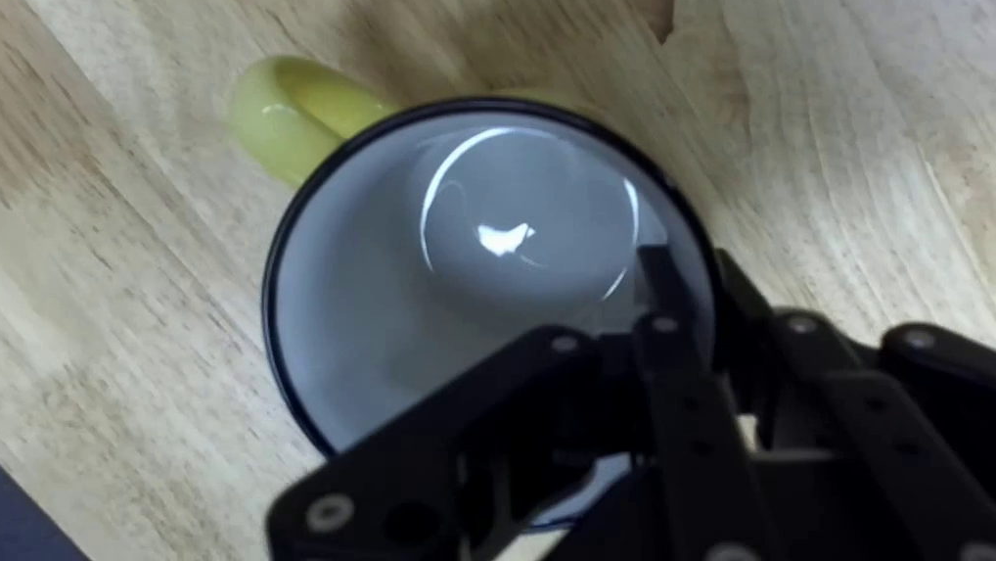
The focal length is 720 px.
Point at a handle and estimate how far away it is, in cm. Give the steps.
Position in the image: (303, 107)
Edges: (245, 148), (341, 74)
Apparent size = sqrt((341 - 245)^2 + (148 - 74)^2) = 121 px
Actual size: about 3.2 cm
Depth = focal length * actual size / apparent size = 720 * 3.2 / 121 = 19.0 cm
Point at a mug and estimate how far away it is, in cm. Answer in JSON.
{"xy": [476, 211], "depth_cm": 20.7}
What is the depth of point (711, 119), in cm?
22.0
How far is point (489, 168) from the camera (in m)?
0.20
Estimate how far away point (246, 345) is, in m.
0.24
